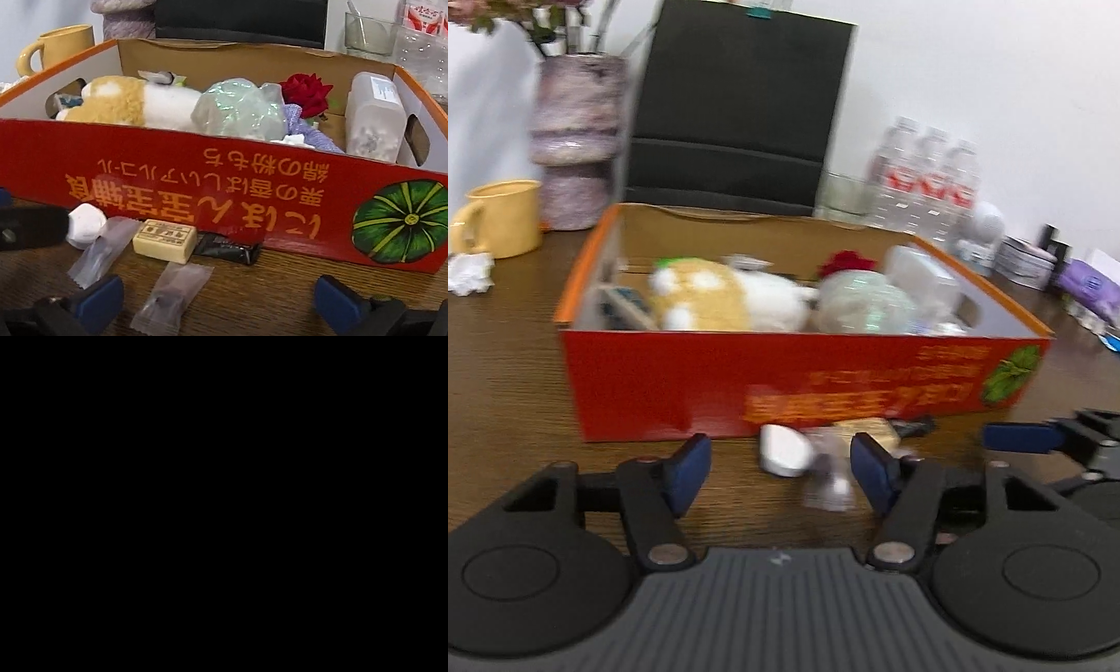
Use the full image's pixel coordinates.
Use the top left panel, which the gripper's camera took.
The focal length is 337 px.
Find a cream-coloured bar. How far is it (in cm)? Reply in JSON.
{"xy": [165, 246], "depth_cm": 17.7}
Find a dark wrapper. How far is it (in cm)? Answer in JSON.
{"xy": [229, 249], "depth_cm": 18.4}
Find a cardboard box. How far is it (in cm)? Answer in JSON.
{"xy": [265, 208], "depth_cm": 17.0}
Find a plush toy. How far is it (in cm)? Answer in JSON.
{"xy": [126, 102], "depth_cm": 24.2}
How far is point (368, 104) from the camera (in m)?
0.224
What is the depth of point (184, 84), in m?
0.368
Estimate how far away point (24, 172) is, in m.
0.202
